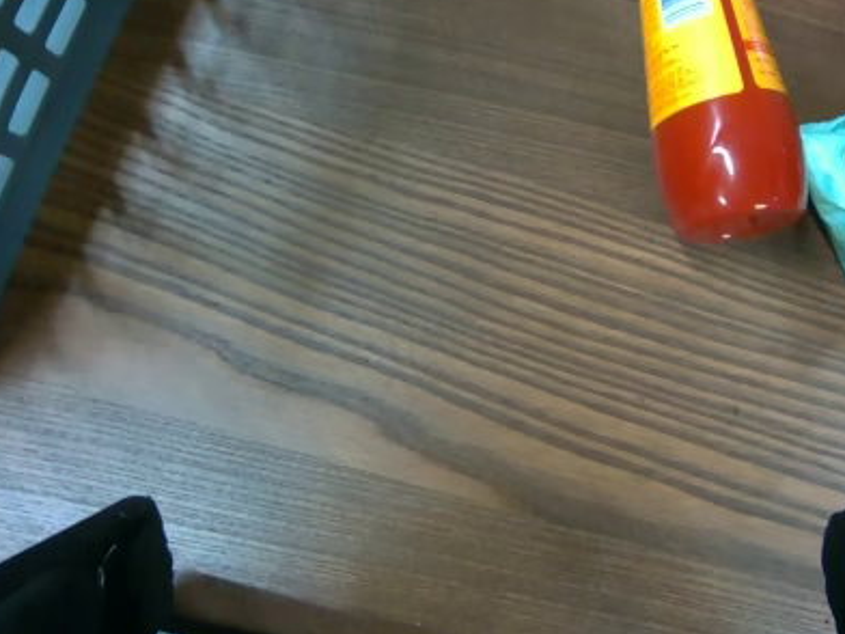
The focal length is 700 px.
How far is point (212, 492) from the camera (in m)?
0.324
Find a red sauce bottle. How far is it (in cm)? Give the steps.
Pixel: (729, 154)
Opposite edges: (648, 76), (771, 57)
Size in the image = sqrt((771 - 648)^2 + (76 - 57)^2) = 124 px
Physical size: about 5.1 cm
Distance from the camera = focal length * physical size / size in the image = 700 * 5.1 / 124 = 28.8 cm
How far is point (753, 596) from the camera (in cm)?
32.6
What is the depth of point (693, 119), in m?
0.289
